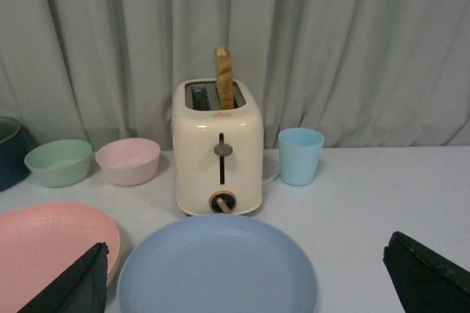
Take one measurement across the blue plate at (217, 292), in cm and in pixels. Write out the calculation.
True span ≈ 22.2 cm
Edges: (117, 292), (317, 292)
Span in the image = 317 - 117 = 200 px
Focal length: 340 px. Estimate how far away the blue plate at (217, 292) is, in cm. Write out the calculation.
Distance = focal length × true span / span in the image = 340 × 22.2 / 200 = 37.7 cm
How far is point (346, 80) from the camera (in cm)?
62.5
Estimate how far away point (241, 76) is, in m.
0.608
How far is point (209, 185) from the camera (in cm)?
47.8
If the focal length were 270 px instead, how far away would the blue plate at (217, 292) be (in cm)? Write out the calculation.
Distance = focal length × true span / span in the image = 270 × 22.2 / 200 = 30.0 cm
